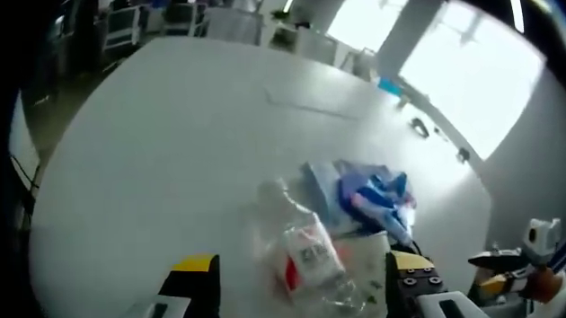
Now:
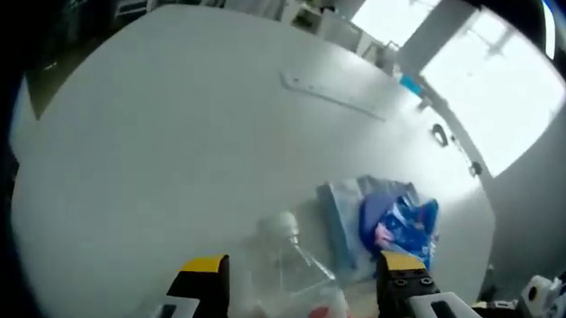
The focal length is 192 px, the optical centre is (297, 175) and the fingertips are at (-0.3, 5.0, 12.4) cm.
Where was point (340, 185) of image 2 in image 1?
[319, 167]
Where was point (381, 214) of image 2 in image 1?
[357, 187]
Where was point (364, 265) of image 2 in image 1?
[344, 223]
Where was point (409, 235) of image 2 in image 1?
[383, 201]
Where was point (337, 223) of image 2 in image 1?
[319, 192]
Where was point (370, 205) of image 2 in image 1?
[347, 181]
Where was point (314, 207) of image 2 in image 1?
[301, 184]
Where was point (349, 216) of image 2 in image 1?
[329, 189]
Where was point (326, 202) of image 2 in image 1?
[308, 177]
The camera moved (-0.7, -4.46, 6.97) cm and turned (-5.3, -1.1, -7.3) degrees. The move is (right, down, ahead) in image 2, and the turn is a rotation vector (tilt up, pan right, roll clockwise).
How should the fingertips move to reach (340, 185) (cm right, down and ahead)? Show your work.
Same point in image 1: (319, 167)
Lens distortion: small
Without the rotation = (319, 167) rotated by (5.3, 1.1, 7.3) degrees = (325, 152)
Shift in y = 152 − 185 = -33 px
Pixels from centre = 152 − 175 = -23 px
Depth = (focal length × move down − pixels from centre × move ahead) ÷ shift = (192 × (-4.46) − (-23) × 6.97) ÷ (-33) = (-856.32 − (-160.31)) ÷ (-33) = -696.01 ÷ (-33) = 21.1 cm
Right of the camera = (x − centre x) × depth ÷ focal length = (340 − 297) × 21.1 ÷ 192 = 4.7 cm
Down from the camera = (y − centre y) × depth ÷ focal length = (185 − 175) × 21.1 ÷ 192 = 1.1 cm
From the fingertips = (right, down, depth) − fingertips = (4.7, 1.1, 21.1) − (-0.3, 5.0, 12.4) = (5.0, -3.9, 8.7) cm
Would the fingertips close on that exact spot? no
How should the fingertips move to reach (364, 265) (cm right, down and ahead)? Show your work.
Same point in image 1: (344, 223)
Lens distortion: too large to triangulate
Estimated depth ≈ 17.8 cm
Right of the camera ≈ 7.1 cm
Down from the camera ≈ 9.5 cm
From the fingertips = (right, down, depth) − fingertips = (7.1, 9.5, 17.8) − (-0.3, 5.0, 12.4) = (7.4, 4.5, 5.4) cm
Would the fingertips close on that exact spot? no
